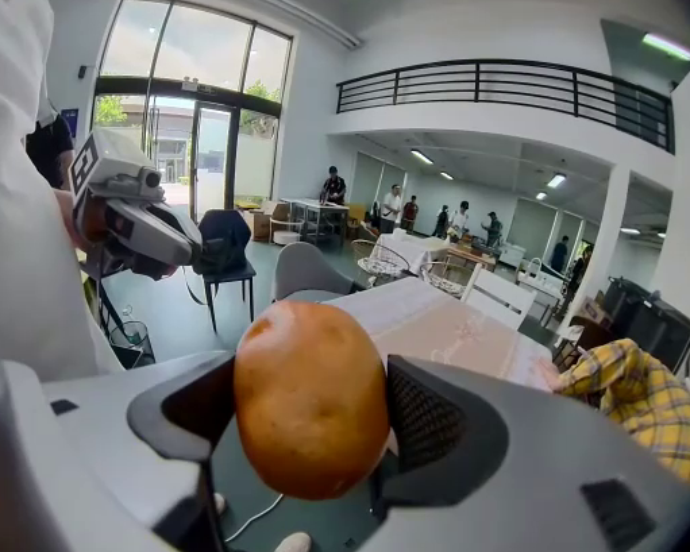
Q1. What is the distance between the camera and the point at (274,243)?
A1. about 344 cm

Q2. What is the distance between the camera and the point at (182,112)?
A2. about 217 cm

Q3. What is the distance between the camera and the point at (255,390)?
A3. about 8 cm

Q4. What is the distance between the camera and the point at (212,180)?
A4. about 309 cm

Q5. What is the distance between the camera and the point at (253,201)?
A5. about 387 cm

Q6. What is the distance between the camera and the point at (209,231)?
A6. about 130 cm

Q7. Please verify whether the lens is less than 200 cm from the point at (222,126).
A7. no

